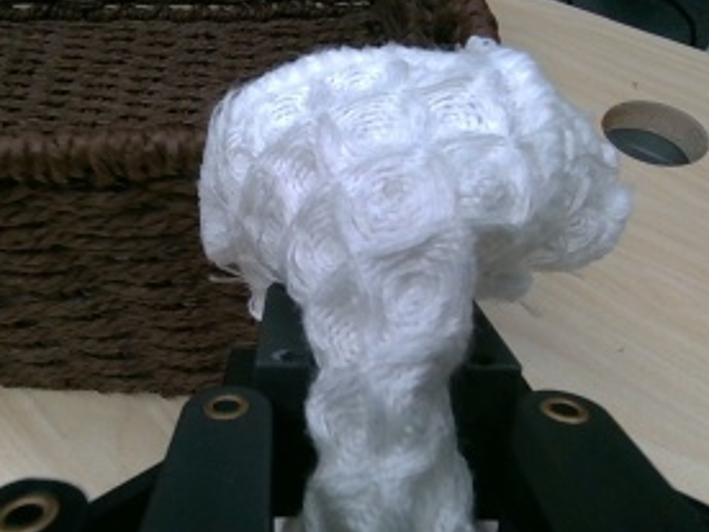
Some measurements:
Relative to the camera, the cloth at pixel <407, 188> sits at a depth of 6.8 cm.
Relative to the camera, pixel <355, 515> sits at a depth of 6.9 cm.
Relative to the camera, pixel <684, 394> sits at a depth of 20.9 cm.
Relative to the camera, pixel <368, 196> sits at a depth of 6.9 cm.
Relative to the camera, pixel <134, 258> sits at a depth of 13.5 cm.
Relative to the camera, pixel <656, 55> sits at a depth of 33.6 cm.
